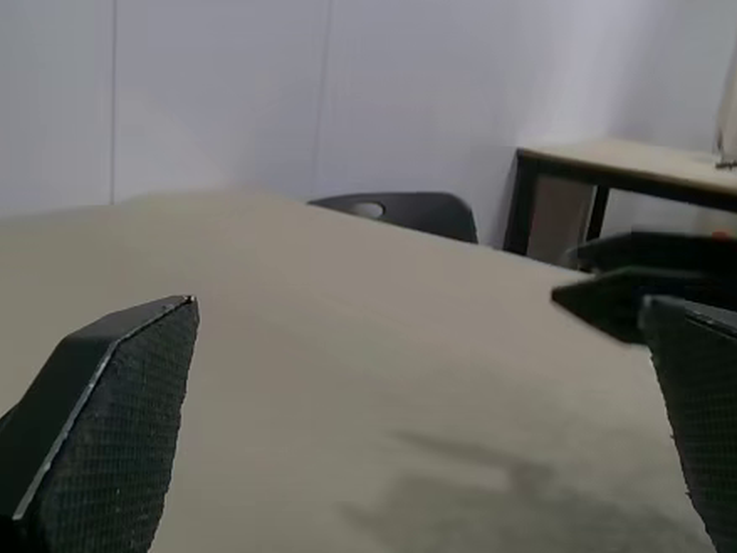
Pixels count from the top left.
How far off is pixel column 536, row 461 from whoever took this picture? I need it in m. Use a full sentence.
From the viewpoint of this photo, pixel column 536, row 461 is 0.314 m away.
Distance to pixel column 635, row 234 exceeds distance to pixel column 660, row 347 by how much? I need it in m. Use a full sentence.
The depth offset of pixel column 635, row 234 relative to pixel column 660, row 347 is 0.137 m.
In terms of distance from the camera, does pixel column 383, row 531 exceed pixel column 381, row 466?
No.
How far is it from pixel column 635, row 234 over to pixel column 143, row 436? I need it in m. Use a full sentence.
As the crow flies, pixel column 635, row 234 to pixel column 143, row 436 is 0.201 m.
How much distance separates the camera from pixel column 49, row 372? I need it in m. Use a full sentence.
The distance from the camera to pixel column 49, row 372 is 0.072 m.
